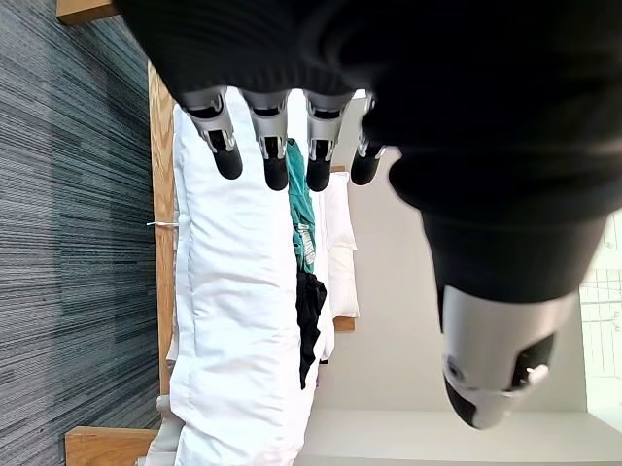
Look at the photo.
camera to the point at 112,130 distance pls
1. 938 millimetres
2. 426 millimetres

1

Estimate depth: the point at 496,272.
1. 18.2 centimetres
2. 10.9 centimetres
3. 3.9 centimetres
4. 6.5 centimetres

4

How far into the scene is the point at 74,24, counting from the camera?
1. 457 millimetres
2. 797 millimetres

2

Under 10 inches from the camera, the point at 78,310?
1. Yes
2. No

2

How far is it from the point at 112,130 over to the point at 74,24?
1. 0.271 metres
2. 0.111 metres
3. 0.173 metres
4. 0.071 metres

1

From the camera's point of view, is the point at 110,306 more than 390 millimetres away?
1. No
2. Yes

2

